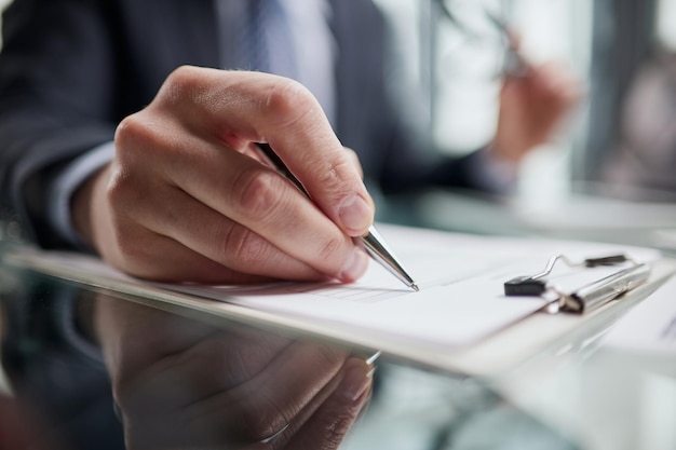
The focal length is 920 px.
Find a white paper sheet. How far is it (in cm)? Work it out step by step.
Location: (386, 298)
Edges: (23, 263), (658, 255)
Size in pixels = √((658 - 23)² + (263 - 255)²) = 635 px
Real size ≈ 29.0 cm
Depth = focal length · real size / size in pixels = 920 · 29.0 / 635 = 42.0 cm
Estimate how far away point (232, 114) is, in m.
0.420
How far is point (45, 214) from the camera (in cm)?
57.5
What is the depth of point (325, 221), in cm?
42.5
